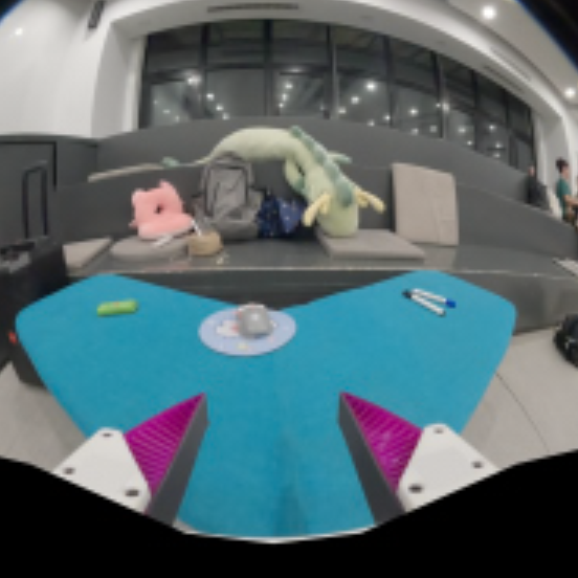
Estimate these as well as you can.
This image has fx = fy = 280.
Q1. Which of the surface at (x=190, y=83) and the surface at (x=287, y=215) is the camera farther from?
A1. The surface at (x=190, y=83) is deeper.

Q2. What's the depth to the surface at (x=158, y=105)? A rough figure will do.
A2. Depth: 2.3 metres.

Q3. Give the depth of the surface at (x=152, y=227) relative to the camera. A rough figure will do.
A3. It's 1.2 metres away.

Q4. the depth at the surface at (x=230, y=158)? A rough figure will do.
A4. 1.2 metres or so.

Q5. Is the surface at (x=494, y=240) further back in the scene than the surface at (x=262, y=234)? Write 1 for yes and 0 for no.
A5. 1

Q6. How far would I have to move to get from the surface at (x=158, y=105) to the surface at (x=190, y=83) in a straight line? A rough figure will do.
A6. Just about 0.4 metres.

